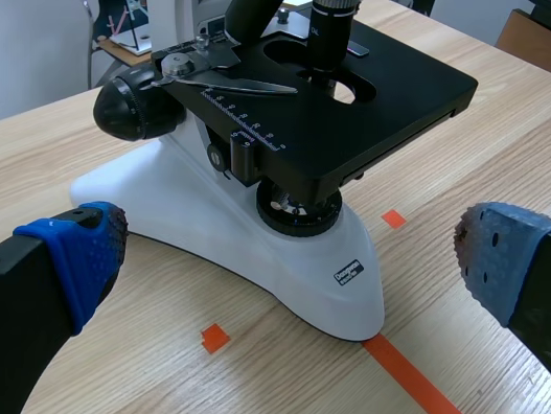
Is point x=18, y=140 set back farther from the camera than point x=166, y=58? Reply YES or NO.

YES

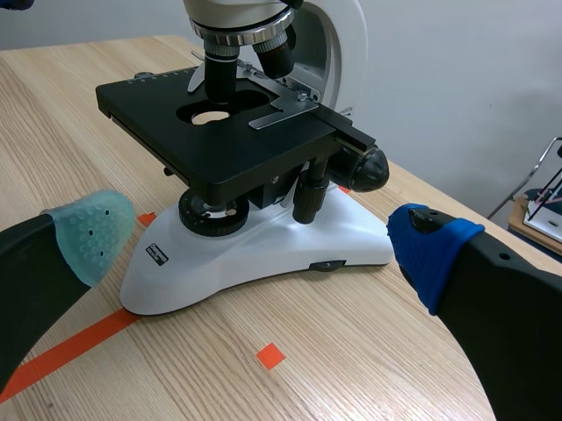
Is point x=383, y=365 set back farther from the camera than point x=383, y=38? Reply YES or NO.

NO

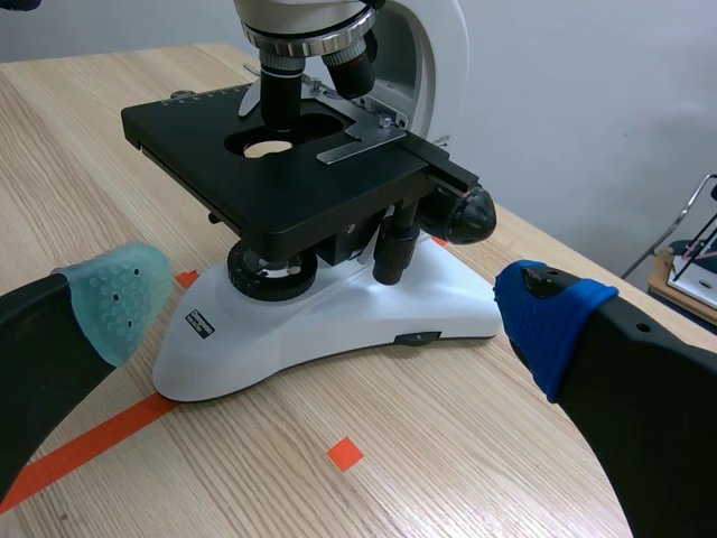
Is point x=374, y=152 set back farther from the camera than point x=698, y=75? Reply YES or NO.

NO

